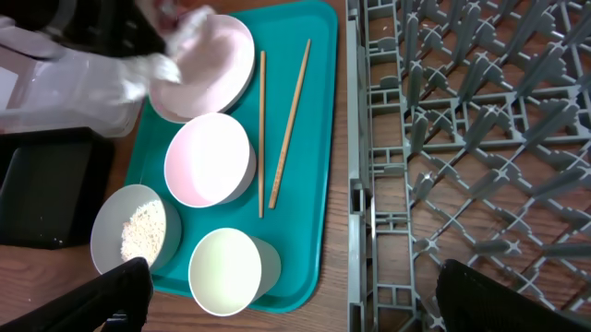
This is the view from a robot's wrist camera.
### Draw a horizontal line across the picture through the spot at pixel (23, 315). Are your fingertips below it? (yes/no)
No.

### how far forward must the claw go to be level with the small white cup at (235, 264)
Something like 15.7 cm.

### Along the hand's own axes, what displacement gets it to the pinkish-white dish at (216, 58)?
Move the gripper 12.2 cm left, 2.9 cm up and 41.7 cm forward.

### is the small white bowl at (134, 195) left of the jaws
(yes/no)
Yes

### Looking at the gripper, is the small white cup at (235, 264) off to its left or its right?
I'd say left.

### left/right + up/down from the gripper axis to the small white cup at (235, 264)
To center the small white cup at (235, 264) on the tool axis, the gripper moves 5.9 cm left and 14.2 cm down.

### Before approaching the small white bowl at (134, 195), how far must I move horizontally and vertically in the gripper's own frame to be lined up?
To center the small white bowl at (134, 195) on the tool axis, the gripper moves 21.6 cm left and 13.3 cm down.

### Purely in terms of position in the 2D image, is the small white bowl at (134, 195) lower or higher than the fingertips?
The small white bowl at (134, 195) is higher in the 2D image.

